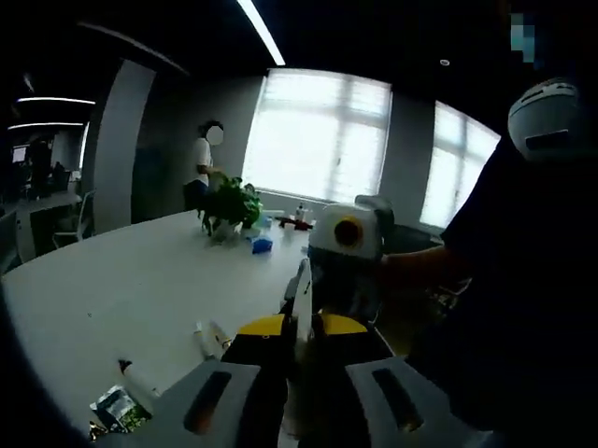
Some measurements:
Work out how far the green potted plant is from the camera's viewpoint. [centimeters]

97.8

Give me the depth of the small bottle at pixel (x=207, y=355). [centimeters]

31.4

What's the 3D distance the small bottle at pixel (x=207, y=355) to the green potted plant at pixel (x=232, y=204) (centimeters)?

78.1

